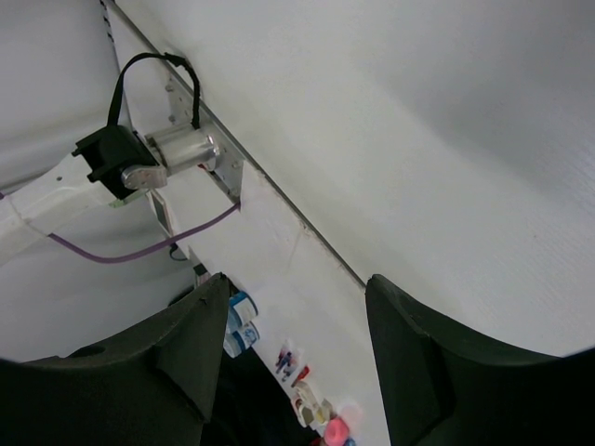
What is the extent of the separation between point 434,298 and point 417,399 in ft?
0.889

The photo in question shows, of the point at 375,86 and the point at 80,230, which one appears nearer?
the point at 375,86

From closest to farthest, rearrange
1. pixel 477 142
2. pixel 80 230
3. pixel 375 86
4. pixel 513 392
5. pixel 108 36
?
1. pixel 513 392
2. pixel 477 142
3. pixel 375 86
4. pixel 108 36
5. pixel 80 230

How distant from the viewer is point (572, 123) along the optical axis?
0.629 feet

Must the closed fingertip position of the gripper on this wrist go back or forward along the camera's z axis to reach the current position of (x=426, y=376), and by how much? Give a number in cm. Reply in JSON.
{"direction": "back", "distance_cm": 6.9}

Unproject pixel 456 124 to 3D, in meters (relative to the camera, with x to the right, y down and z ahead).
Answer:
(0.102, -0.068, 0.242)

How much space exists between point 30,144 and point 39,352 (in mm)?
987

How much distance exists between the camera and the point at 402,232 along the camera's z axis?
0.330 m

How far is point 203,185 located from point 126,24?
0.285 m

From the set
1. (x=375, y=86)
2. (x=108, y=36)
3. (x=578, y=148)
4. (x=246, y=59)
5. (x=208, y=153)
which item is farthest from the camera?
(x=108, y=36)

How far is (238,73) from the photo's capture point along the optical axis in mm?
415

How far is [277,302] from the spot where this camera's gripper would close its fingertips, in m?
0.525

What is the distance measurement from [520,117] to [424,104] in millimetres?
64

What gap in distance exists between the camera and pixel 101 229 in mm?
1124

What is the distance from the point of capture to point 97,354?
7.1 cm

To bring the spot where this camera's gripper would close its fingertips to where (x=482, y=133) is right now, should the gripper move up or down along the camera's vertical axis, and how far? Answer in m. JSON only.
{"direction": "up", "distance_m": 0.082}

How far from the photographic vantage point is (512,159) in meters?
0.224

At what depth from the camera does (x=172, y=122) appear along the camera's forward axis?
2.015ft

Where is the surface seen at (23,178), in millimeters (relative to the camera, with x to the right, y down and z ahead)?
(-629, -109, 810)

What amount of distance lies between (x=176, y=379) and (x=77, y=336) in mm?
1687

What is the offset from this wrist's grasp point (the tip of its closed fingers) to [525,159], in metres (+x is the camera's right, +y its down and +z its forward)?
(0.136, -0.063, 0.070)

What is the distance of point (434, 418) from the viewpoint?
75mm

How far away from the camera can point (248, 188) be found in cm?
52.2

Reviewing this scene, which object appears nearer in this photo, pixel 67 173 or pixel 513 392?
pixel 513 392

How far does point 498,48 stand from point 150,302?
5.618ft

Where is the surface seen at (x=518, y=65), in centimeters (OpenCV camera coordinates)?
(11.7, -8.9, 19.8)

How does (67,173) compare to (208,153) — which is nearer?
(67,173)
